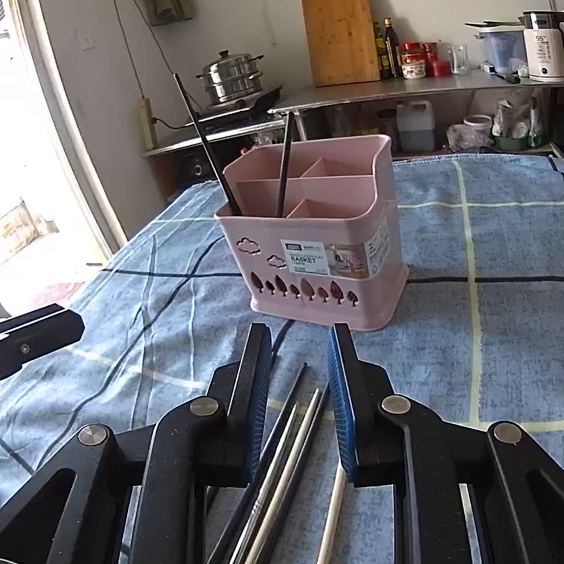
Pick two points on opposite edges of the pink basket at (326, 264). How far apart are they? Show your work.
True size ≈ 17.2 cm
Edges: (298, 142), (322, 324)
Apparent size = √((322 - 298)² + (324 - 142)²) = 184 px
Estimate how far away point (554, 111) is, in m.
1.160
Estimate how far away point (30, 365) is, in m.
0.358
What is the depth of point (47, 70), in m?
1.075
